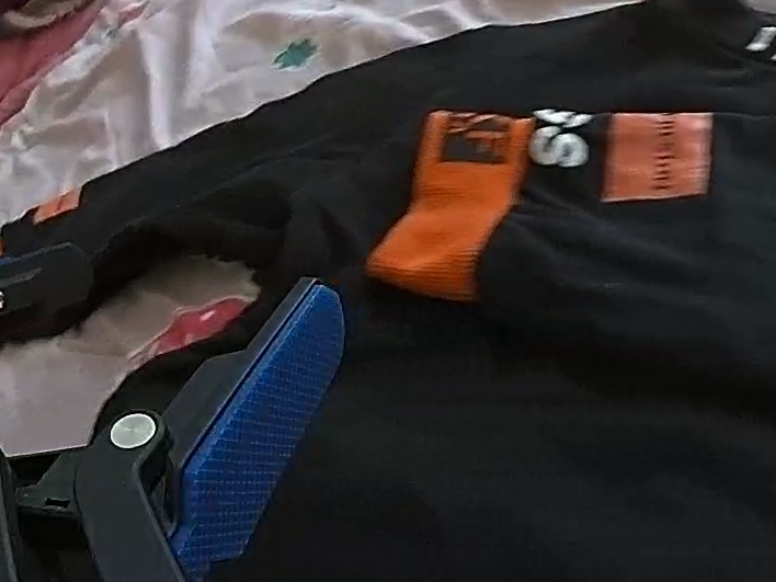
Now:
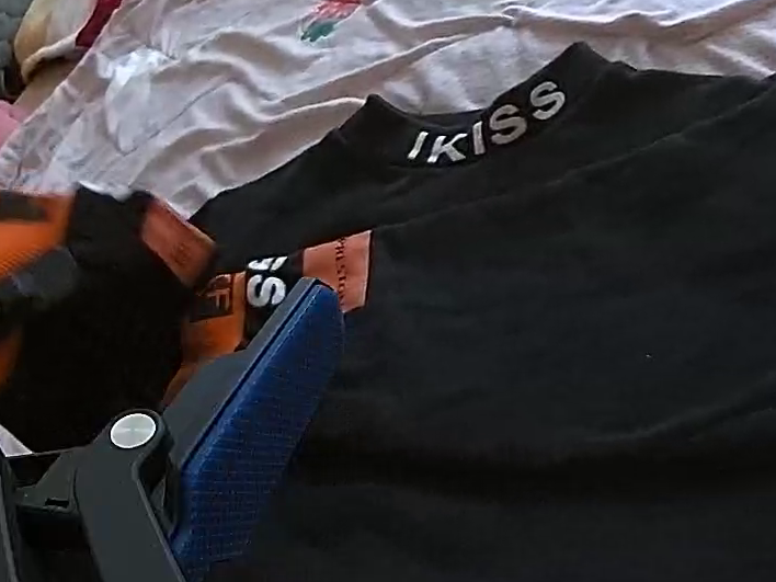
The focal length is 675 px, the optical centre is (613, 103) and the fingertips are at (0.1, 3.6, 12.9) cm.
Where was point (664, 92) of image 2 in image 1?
out of view
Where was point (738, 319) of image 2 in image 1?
out of view
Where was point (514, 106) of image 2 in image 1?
out of view
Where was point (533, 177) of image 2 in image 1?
out of view
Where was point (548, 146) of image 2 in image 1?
out of view
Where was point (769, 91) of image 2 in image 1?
out of view
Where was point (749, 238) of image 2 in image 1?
out of view
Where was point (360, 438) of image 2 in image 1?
[675, 348]
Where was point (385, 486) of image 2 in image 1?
[698, 406]
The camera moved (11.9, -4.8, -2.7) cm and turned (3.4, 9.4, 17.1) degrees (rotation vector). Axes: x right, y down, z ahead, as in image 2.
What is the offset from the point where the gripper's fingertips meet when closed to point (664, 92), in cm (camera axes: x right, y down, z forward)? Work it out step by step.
In image 1: out of view, so can't triangulate
Depth by eye ≈ 33.3 cm
Right of the camera = (x - centre x) · depth / focal length = (664 - 613) · 33.3 / 675 = 2.5 cm
Down from the camera = (y - centre y) · depth / focal length = (92 - 103) · 33.3 / 675 = -0.5 cm
Offset = (right, down, depth) - fingertips = (2.5, -0.5, 33.3) - (0.1, 3.6, 12.9) = (2.4, -4.1, 20.4) cm
Would the fingertips close on that exact spot? no
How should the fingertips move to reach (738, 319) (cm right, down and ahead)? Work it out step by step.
In image 1: out of view, so can't triangulate
Depth by eye ≈ 23.4 cm
Right of the camera ≈ 4.5 cm
Down from the camera ≈ 7.9 cm
Offset = (right, down, depth) - fingertips = (4.5, 7.9, 23.4) - (0.1, 3.6, 12.9) = (4.4, 4.3, 10.5) cm
Would the fingertips close on that exact spot? no
